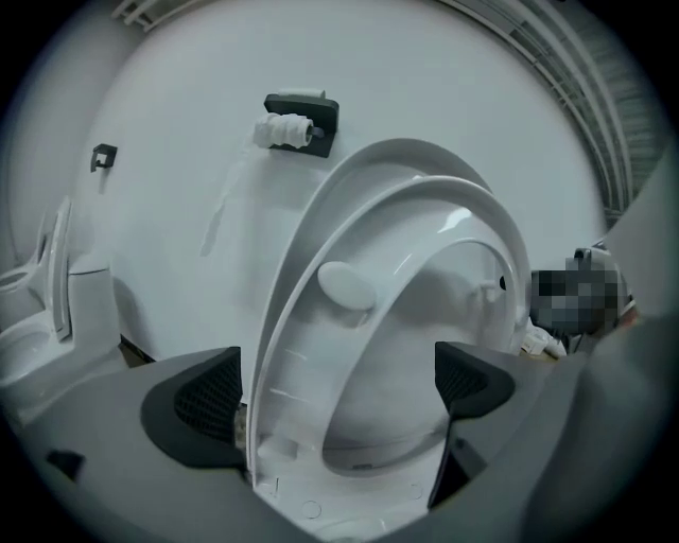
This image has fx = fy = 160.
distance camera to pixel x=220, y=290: 40.3 centimeters.
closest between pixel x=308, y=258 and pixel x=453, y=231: Pixel x=453, y=231.
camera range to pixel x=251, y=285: 40.3 centimeters.
